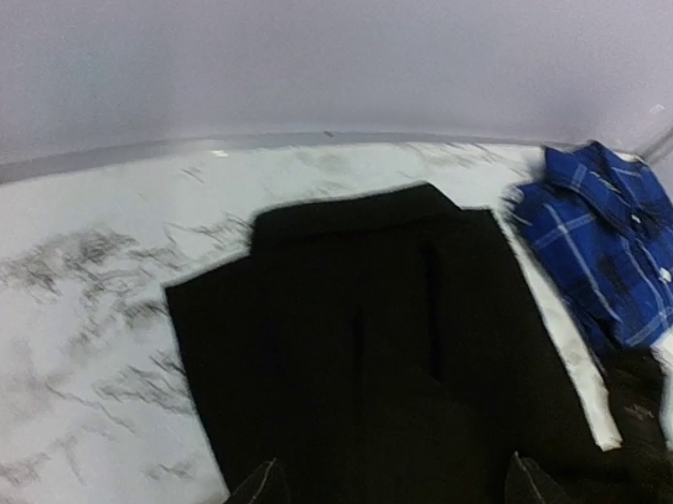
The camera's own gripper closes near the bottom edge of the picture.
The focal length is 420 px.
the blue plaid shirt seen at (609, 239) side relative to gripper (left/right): Right
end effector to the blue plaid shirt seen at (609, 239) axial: 29 centimetres
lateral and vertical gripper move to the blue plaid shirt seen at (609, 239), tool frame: Right: 21 centimetres, down: 4 centimetres
